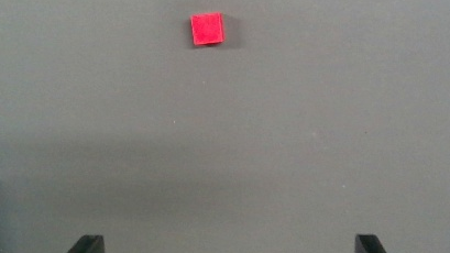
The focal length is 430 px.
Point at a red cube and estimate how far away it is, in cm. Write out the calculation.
Position in the image: (208, 30)
Opposite edges: (191, 31), (223, 27)
Size in the image = √((223 - 191)² + (31 - 27)²) = 32 px
True size ≈ 4.1 cm
Distance = focal length · true size / size in the image = 430 · 4.1 / 32 = 55.1 cm
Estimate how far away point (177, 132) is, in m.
0.581
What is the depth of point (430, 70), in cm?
56.6
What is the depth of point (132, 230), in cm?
60.5
